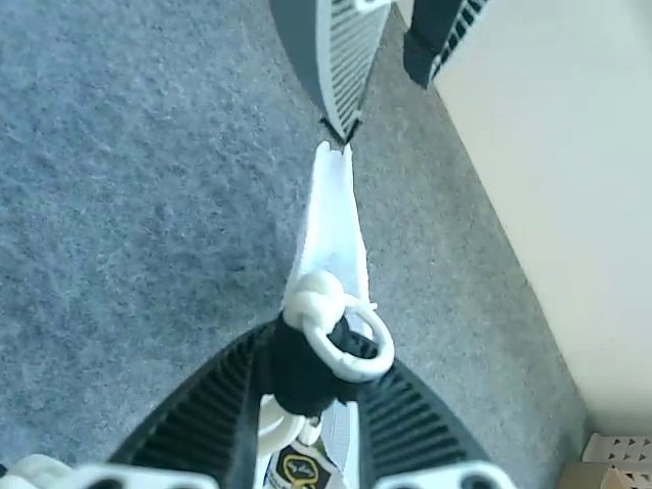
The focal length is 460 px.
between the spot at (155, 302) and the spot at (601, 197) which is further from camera The spot at (601, 197).
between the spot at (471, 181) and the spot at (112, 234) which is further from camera The spot at (471, 181).
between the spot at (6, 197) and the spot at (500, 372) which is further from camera The spot at (500, 372).
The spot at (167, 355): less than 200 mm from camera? No.
